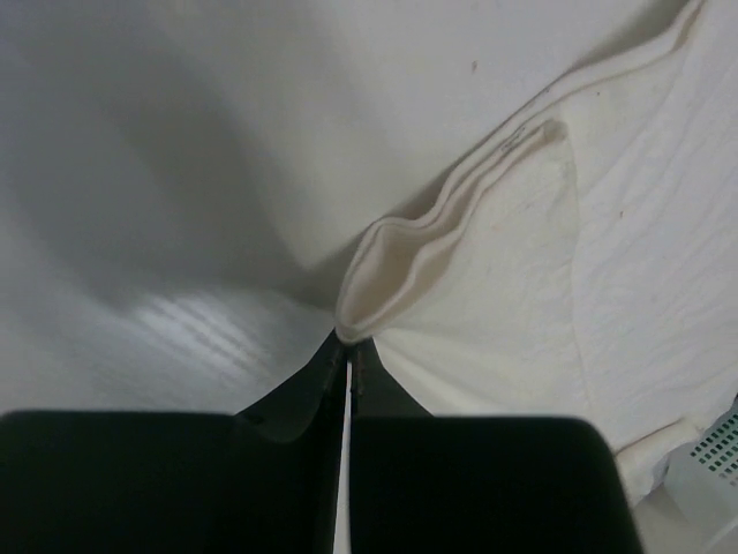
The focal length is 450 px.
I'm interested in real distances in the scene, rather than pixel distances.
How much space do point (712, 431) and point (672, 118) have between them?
0.65 meters

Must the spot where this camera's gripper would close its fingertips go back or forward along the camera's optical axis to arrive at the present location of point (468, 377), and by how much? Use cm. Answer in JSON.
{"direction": "forward", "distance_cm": 7.7}

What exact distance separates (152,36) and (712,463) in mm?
801

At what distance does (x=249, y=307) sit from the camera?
0.14 metres

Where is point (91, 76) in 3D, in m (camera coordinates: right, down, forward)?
(-0.054, -0.040, 0.088)

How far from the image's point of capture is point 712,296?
13.37 inches

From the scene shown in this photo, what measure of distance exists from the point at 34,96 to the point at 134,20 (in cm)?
2.4

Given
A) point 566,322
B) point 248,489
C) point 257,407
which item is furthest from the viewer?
point 566,322

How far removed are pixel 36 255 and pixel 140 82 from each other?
0.151 ft

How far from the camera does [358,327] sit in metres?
0.16

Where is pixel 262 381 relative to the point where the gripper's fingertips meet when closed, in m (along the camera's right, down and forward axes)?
(-0.032, 0.019, 0.010)

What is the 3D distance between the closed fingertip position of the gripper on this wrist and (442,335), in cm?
5.8

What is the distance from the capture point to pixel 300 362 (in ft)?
0.54

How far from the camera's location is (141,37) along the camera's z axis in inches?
3.46

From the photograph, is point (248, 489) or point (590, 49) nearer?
point (248, 489)

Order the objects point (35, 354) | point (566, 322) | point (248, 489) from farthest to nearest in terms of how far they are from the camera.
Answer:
point (566, 322) > point (35, 354) > point (248, 489)

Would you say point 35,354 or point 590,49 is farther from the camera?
point 590,49

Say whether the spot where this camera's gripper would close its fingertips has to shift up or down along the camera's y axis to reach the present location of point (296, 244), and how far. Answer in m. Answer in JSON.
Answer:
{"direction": "up", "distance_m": 0.028}

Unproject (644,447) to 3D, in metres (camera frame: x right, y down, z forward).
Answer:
(0.310, 0.187, 0.506)

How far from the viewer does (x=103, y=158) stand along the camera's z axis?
97 millimetres

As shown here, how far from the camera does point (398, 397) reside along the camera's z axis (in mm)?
88

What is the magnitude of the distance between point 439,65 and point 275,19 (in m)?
0.05

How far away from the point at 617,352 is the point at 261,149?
29.0 centimetres

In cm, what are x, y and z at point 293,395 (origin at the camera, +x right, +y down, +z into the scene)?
(-1.5, 2.2, 8.8)

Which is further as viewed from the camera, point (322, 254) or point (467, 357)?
point (467, 357)

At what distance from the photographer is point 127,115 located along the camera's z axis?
9.4 cm

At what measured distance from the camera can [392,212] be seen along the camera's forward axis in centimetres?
14.5
